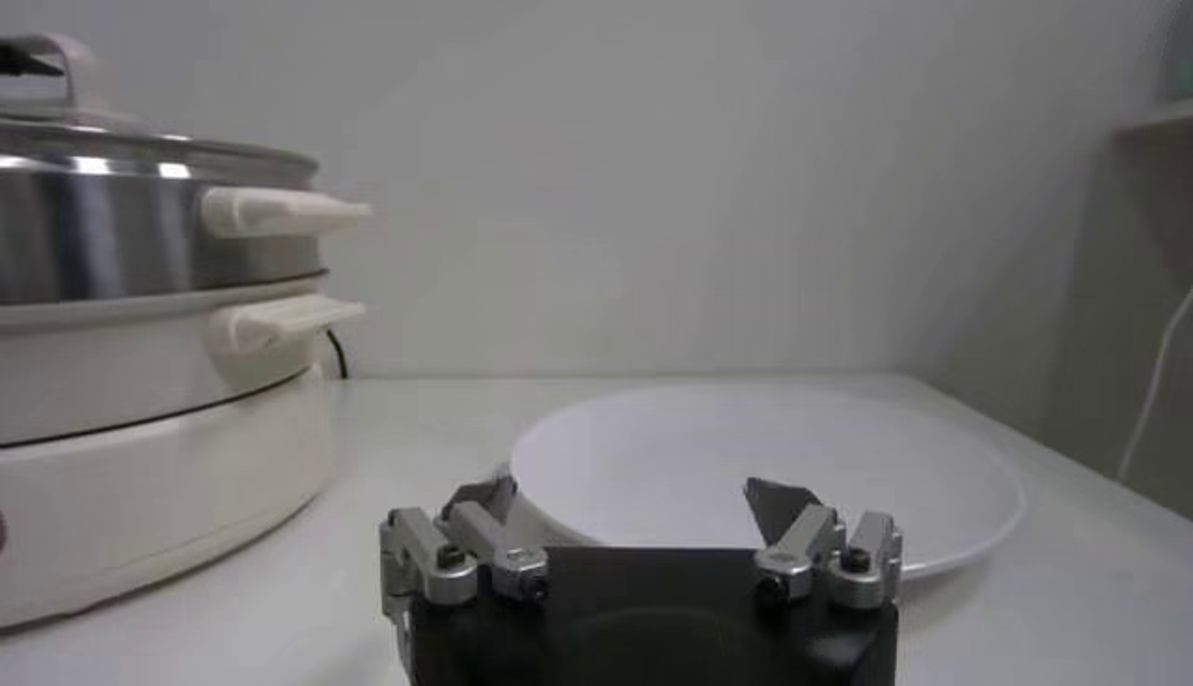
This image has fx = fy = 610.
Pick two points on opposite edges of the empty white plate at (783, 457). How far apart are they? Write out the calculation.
Real size ~ 30.8 cm
Edges: (520, 435), (1026, 492)
Apparent size = sqrt((1026 - 520)**2 + (492 - 435)**2) = 509 px
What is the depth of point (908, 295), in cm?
71.1
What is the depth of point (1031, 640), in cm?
26.3
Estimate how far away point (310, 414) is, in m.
0.39
